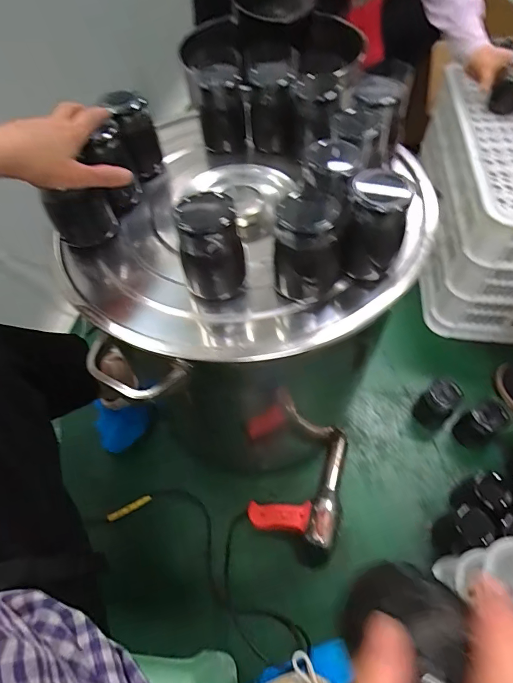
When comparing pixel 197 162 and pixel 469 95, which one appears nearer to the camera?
pixel 197 162

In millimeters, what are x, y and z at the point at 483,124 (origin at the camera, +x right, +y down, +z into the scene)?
(480, -458, 834)

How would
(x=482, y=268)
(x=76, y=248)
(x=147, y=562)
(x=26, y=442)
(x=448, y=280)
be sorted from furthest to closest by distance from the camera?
(x=448, y=280)
(x=482, y=268)
(x=147, y=562)
(x=76, y=248)
(x=26, y=442)

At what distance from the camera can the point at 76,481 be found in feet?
2.47

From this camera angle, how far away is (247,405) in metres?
0.78

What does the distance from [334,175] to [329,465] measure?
534 millimetres

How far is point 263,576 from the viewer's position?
64.4 cm

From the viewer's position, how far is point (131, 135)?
50.2 centimetres

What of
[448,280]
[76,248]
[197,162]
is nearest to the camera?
[76,248]

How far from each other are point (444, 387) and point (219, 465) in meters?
0.46

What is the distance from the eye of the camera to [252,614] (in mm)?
613

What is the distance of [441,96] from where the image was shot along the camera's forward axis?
1.09 meters

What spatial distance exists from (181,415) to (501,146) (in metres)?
0.83

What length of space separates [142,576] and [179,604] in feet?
0.25

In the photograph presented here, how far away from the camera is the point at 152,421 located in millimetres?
767

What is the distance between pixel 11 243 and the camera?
29.64 inches

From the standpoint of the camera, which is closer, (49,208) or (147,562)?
(49,208)

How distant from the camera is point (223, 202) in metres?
0.36

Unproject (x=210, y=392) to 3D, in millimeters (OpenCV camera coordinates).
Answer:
(-89, 99, 765)

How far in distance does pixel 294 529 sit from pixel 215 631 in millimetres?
188

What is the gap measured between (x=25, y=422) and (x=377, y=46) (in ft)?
4.32

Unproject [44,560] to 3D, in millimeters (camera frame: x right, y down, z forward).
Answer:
(-213, 220, 397)
